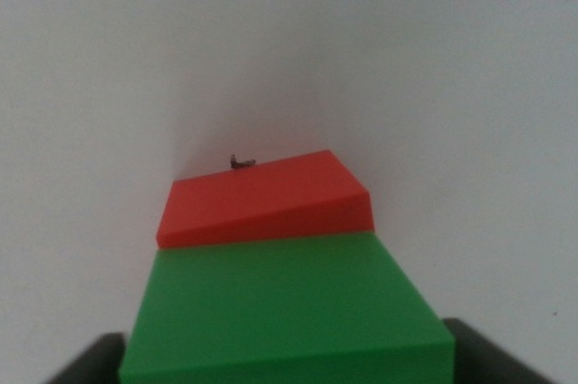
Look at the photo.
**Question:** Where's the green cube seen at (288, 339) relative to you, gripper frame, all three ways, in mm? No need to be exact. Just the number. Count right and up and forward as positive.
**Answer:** [-2, +20, -21]

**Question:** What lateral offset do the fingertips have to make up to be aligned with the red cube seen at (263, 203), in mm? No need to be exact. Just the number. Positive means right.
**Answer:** -6

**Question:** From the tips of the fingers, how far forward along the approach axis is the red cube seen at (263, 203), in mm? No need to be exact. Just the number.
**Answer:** 26

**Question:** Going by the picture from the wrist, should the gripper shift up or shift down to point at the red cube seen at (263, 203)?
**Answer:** up

